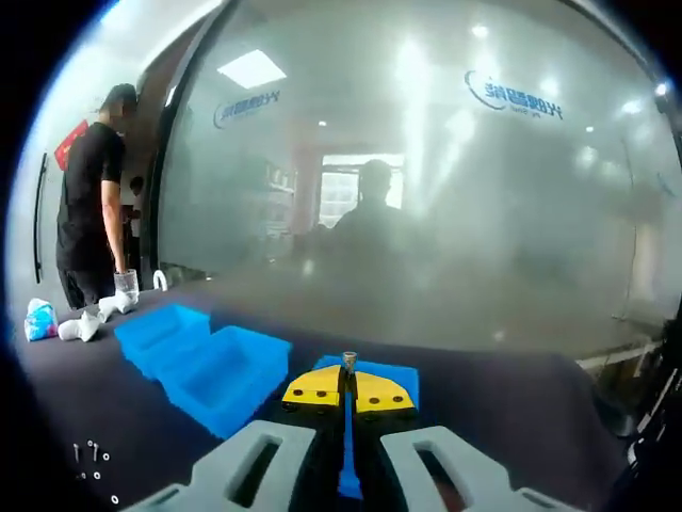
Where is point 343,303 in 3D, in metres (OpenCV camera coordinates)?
(-0.020, 0.080, 0.440)

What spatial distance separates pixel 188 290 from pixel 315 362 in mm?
522

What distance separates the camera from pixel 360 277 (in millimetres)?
423

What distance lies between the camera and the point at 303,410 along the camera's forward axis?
0.217 feet

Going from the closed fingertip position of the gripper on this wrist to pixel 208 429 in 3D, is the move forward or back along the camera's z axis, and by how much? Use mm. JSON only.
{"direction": "forward", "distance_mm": 28}

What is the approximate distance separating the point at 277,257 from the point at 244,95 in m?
0.456

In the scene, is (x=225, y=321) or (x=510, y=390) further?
(x=225, y=321)

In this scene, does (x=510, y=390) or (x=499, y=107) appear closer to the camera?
(x=510, y=390)

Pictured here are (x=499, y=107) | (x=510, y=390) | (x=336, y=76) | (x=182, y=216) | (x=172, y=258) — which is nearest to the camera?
(x=510, y=390)

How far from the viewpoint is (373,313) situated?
1.403ft

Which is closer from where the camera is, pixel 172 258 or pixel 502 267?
pixel 502 267

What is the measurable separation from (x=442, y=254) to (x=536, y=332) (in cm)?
28.1

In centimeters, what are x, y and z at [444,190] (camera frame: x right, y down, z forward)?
(16.0, -12.8, 36.0)

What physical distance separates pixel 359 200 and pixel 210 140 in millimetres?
479

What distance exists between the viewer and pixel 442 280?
0.385m

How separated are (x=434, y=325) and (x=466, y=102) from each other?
445mm

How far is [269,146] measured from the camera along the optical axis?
429 mm

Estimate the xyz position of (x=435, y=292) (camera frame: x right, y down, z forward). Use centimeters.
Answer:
(14.9, 5.4, 39.2)

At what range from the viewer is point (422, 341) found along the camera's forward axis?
16.23 inches

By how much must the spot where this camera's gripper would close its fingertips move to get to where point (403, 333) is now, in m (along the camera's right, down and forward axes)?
(0.086, 0.082, 0.291)

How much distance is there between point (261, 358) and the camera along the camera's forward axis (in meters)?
0.293

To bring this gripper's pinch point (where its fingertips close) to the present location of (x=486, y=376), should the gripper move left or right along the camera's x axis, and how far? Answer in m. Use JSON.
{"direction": "right", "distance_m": 0.203}

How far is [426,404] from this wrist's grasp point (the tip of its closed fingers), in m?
0.190

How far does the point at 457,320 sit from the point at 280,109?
58.7 centimetres

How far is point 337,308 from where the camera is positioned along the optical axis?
445mm

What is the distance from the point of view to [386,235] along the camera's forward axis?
1.309ft

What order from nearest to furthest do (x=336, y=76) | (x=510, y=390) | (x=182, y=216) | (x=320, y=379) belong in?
(x=320, y=379), (x=510, y=390), (x=336, y=76), (x=182, y=216)
